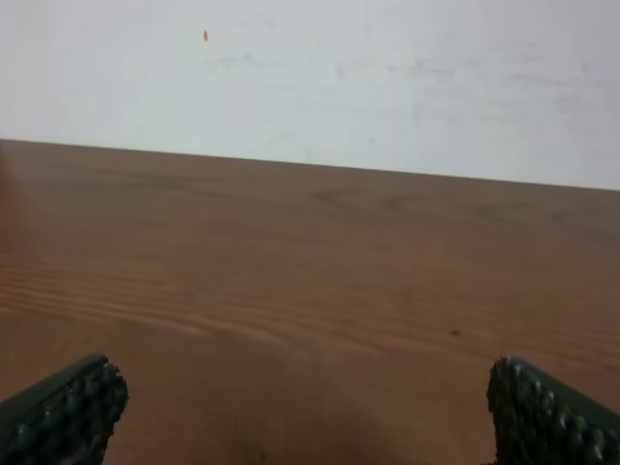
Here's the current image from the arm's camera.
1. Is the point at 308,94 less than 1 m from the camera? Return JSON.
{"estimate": true}
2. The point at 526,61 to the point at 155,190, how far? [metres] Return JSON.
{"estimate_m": 0.490}
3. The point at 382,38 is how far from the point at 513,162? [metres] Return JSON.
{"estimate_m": 0.252}
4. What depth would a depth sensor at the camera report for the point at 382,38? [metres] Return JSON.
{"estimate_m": 0.521}
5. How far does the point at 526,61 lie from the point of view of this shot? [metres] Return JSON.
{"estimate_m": 0.522}
